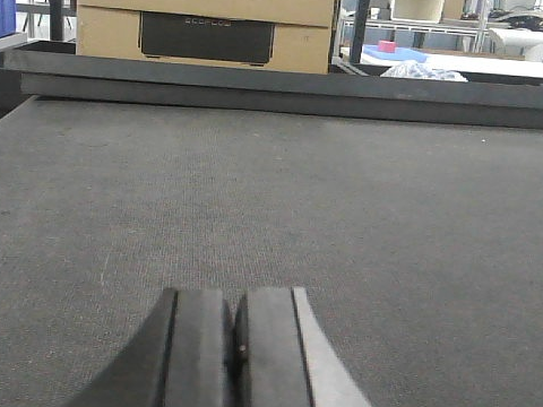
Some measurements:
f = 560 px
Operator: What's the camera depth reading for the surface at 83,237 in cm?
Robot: Its depth is about 48.4 centimeters.
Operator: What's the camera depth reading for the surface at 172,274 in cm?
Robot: 44.5 centimeters, roughly.
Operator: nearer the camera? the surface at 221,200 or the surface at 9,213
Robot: The surface at 9,213.
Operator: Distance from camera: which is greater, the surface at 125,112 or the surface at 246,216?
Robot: The surface at 125,112, it's more distant.
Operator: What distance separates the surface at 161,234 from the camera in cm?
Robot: I'd say 50.6 centimeters.
